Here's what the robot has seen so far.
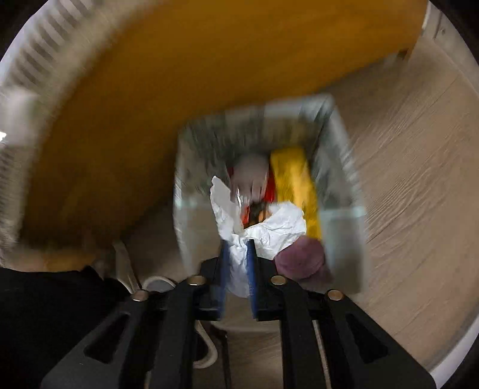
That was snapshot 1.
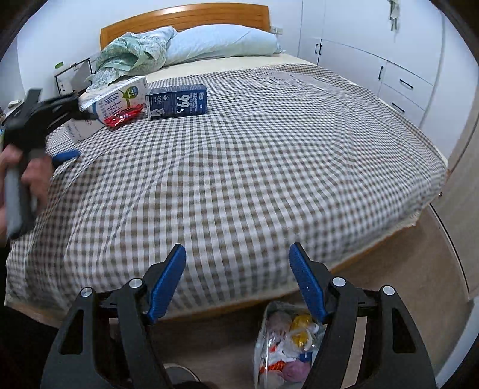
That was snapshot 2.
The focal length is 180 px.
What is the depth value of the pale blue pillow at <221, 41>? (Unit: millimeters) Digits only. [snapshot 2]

870

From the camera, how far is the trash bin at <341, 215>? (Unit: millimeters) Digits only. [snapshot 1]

201

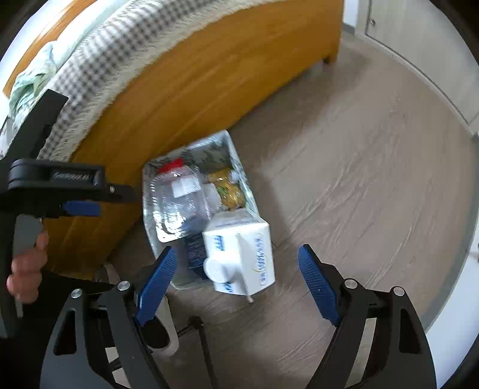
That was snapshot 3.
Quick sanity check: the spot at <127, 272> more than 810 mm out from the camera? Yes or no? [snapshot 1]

No.

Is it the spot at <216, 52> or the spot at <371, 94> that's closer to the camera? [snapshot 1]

spot at <216, 52>

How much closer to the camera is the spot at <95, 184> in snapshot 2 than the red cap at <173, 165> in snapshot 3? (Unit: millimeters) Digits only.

157

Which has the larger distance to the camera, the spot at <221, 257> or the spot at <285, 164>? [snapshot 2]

spot at <285, 164>

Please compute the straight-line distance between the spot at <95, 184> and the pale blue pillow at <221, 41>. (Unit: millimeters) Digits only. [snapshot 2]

1221

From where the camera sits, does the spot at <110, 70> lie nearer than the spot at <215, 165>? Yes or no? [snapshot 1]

Yes.

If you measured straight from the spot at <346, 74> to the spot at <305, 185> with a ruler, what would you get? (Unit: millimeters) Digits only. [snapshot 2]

1615

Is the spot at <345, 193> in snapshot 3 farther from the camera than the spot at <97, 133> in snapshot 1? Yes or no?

Yes.

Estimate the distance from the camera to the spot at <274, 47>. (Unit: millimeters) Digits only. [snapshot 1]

173

